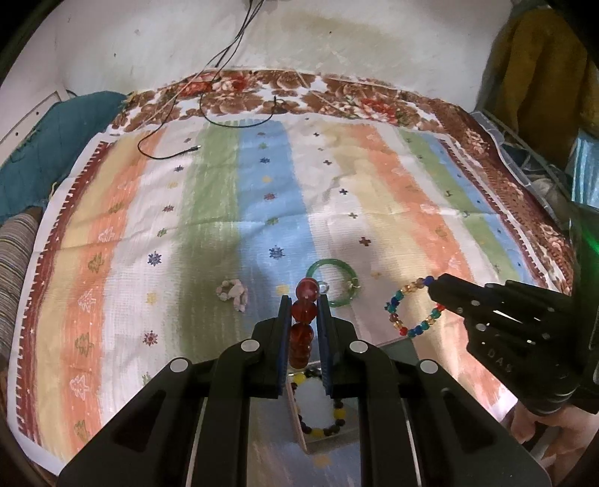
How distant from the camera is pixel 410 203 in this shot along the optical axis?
17.52 inches

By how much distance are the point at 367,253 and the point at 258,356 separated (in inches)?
12.20

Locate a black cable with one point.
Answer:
(163, 159)

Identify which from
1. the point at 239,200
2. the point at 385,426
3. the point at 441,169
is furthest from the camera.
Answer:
the point at 441,169

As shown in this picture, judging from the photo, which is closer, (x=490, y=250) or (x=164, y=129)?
(x=490, y=250)

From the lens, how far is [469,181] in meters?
0.600

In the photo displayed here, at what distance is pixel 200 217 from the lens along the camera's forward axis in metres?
0.354

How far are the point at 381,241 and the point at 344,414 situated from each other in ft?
0.896

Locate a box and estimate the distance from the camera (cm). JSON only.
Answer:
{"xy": [322, 413], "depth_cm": 21.3}

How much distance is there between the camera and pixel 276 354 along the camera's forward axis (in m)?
0.072

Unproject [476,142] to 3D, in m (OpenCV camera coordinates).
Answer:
(0.809, -0.489, 0.767)

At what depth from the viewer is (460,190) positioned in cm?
54.2

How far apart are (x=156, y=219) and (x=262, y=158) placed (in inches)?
9.98

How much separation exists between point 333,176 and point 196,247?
30.5 centimetres

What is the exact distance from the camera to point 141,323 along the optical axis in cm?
23.7

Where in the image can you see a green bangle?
(333, 282)

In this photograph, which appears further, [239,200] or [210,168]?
[210,168]

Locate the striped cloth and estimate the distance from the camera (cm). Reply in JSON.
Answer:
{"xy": [224, 210], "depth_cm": 37.0}

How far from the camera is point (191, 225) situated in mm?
340

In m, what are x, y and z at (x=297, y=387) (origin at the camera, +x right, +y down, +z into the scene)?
(-0.007, 0.160, 0.228)

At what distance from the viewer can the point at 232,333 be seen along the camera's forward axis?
257 mm

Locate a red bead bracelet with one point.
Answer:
[303,326]

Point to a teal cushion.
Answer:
(45, 150)
